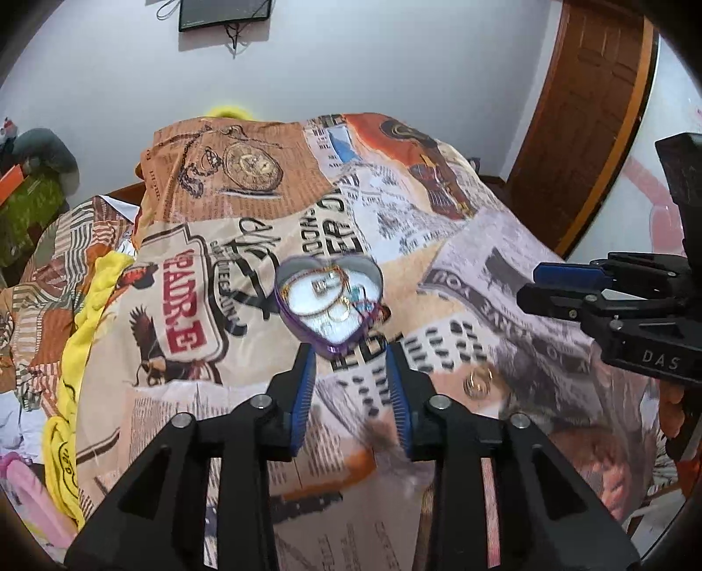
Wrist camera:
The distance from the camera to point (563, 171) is 133 cm.
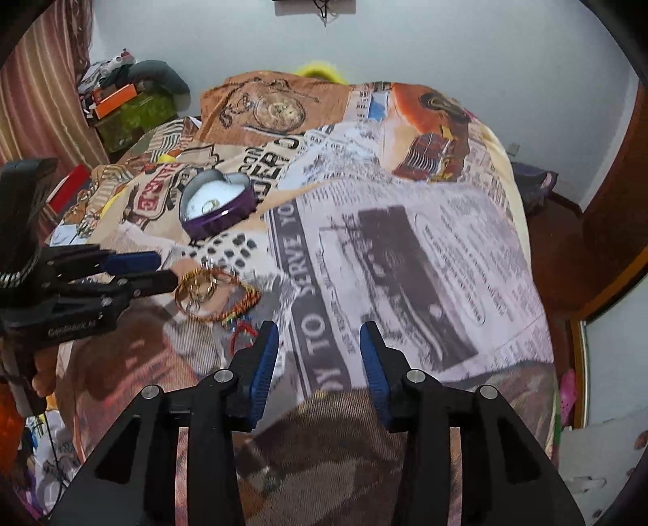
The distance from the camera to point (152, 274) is 15 cm.
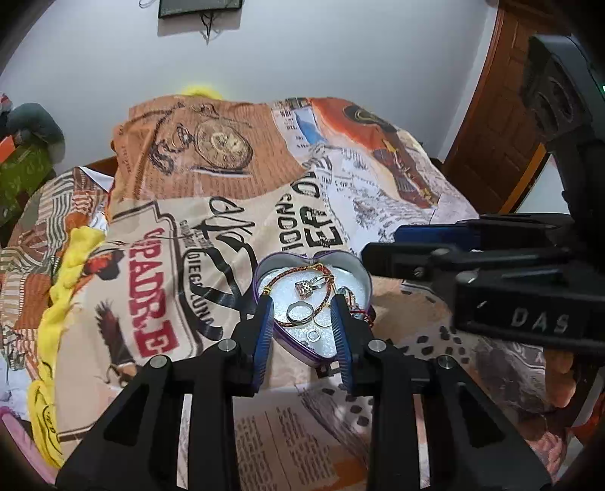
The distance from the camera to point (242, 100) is 106 cm.
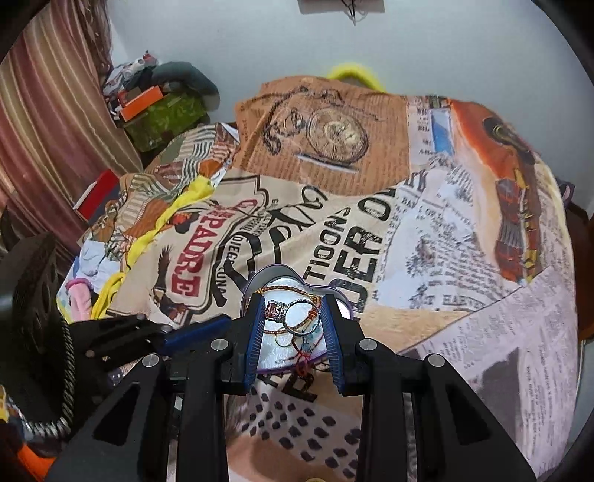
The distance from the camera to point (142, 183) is 74 cm.
